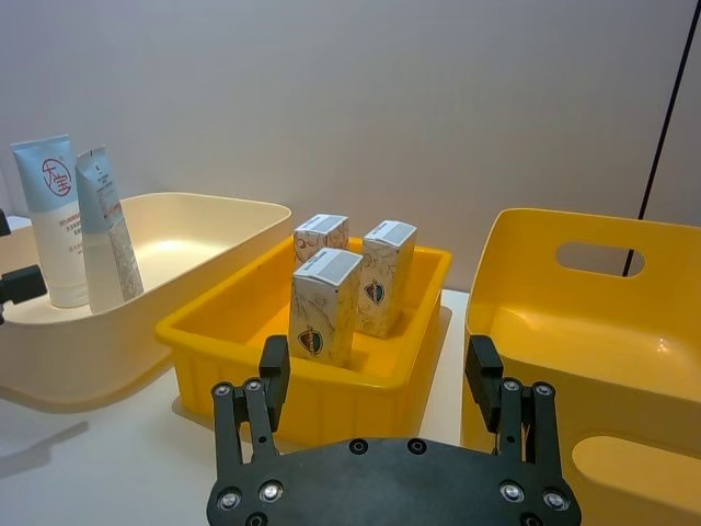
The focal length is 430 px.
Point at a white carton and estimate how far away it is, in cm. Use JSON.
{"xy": [388, 246], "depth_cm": 37.7}
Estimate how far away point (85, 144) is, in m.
0.675
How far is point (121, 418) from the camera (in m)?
0.316
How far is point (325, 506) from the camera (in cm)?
10.3
